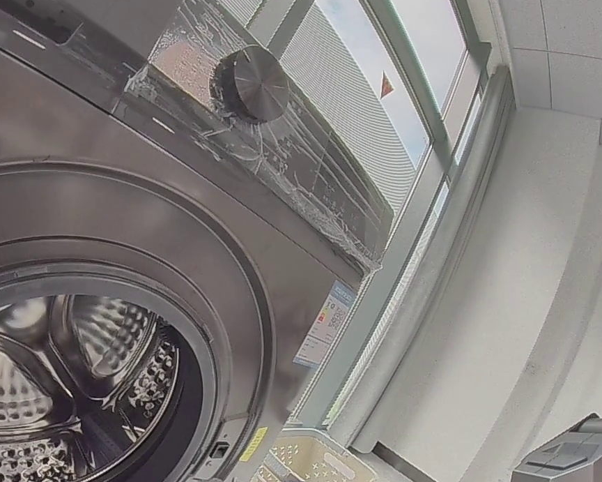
How much further from the lens than the spot at (293, 319) is the spot at (488, 270)?
A) 2.0 metres B) 3.1 metres
A) 2.0 metres
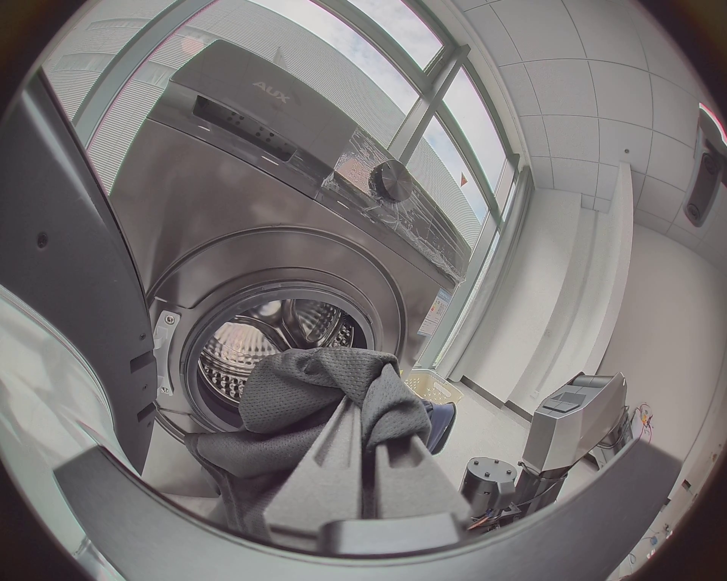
How much further from the lens than the spot at (372, 172) is the spot at (456, 381)?
A) 1.0 metres B) 1.9 metres
B) 1.9 metres
